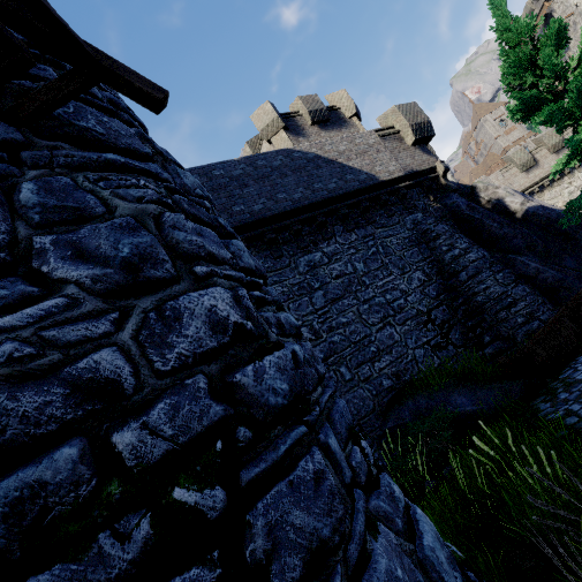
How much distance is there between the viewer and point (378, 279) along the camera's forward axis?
1241 cm

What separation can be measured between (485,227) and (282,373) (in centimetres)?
1403

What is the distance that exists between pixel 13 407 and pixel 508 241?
15.1m

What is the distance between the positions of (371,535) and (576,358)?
29.7 feet

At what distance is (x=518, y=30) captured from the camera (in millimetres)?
11977

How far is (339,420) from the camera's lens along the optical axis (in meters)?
3.21

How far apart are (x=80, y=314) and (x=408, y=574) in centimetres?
259

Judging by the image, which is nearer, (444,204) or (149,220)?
(149,220)

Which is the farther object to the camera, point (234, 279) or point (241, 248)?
point (241, 248)

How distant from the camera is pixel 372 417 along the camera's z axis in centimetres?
1040

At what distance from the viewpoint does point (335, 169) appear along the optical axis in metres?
13.4

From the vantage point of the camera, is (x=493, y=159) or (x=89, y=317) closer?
(x=89, y=317)

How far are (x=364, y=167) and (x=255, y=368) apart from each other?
42.8ft

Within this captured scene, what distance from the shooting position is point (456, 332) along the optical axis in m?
12.3

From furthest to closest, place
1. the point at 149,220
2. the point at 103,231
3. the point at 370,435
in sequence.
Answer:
the point at 370,435
the point at 149,220
the point at 103,231

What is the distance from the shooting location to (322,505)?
210 centimetres

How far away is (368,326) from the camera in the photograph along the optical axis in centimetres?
1156

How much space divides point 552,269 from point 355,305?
7.00 metres

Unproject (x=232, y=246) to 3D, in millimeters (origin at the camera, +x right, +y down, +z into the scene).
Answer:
(-546, -435, 3535)

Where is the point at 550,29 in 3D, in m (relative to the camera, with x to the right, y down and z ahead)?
(8.89, -8.97, 11.47)

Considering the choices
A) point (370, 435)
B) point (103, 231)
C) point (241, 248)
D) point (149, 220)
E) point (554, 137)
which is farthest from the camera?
point (554, 137)

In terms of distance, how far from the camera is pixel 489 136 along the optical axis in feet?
238

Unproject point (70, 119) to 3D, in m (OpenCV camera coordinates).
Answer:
(-1.79, -1.41, 3.09)
